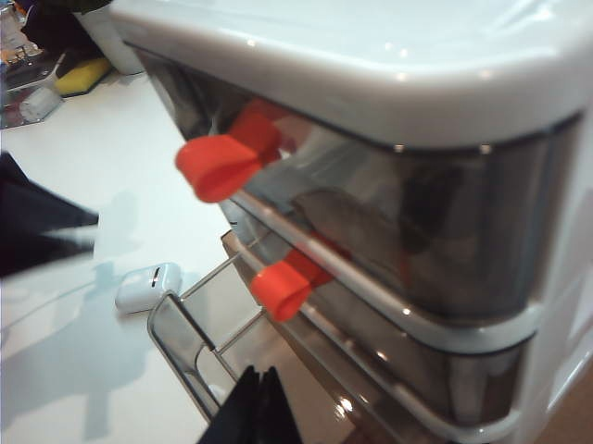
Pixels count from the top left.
1. Guess how far the spot at (282, 341) is from the lens. Answer in mm. No need to be exact. Digits only.
316
2. Need to know the nearer one: the spot at (145, 182) or the spot at (106, 417).
spot at (106, 417)
3. Can you measure the spot at (282, 341) to the spot at (3, 295) (mm)? No need to be exact. Digits only.
332
